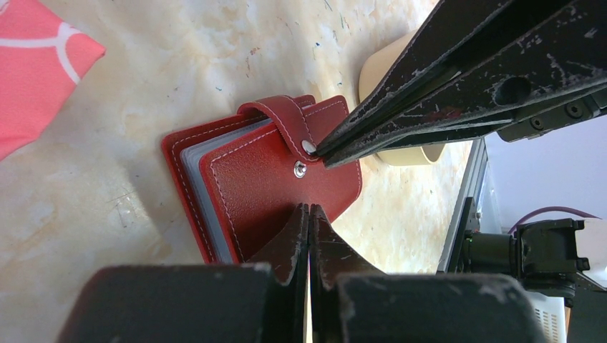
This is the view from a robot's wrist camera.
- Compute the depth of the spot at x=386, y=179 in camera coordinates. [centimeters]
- Around 28.7 centimeters
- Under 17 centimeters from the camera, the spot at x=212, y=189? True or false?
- True
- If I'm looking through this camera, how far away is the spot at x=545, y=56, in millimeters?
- Around 77 millimeters
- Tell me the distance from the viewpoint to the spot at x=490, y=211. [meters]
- Around 0.679 meters
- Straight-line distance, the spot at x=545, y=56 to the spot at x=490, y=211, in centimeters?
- Around 70.3 centimeters
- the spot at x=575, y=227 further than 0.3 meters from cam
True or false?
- True
